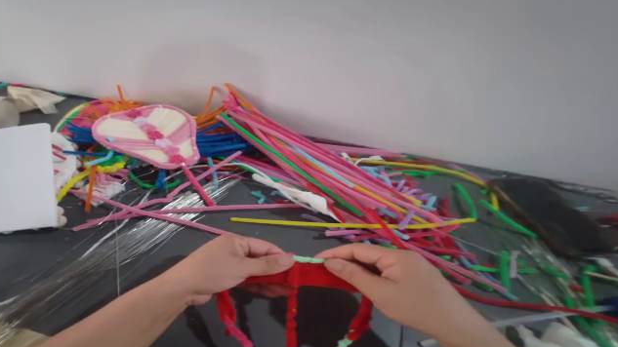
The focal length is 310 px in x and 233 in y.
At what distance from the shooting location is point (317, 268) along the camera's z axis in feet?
0.975

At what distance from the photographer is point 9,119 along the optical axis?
413 mm

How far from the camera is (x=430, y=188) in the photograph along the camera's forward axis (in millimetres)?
548

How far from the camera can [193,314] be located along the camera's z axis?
28.3cm

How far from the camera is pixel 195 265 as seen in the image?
0.246 metres

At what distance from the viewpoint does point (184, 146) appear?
438 millimetres

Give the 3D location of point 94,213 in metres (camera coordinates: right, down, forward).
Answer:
(-0.281, 0.066, 0.348)

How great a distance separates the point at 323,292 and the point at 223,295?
0.115m

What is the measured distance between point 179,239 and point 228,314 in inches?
5.91

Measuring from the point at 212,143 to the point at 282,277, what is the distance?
298 millimetres

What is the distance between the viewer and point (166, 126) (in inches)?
17.85

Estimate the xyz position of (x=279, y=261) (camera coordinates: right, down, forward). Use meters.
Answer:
(-0.025, 0.108, 0.283)

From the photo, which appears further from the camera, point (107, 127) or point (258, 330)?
point (107, 127)

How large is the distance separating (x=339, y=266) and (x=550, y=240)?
344mm

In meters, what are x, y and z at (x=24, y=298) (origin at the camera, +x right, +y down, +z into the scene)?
(-0.294, 0.173, 0.234)

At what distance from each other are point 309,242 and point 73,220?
12.54 inches

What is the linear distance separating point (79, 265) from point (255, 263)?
8.30 inches

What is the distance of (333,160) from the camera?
489mm

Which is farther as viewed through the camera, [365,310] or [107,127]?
[107,127]

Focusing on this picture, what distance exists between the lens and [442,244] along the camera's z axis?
44.4 centimetres
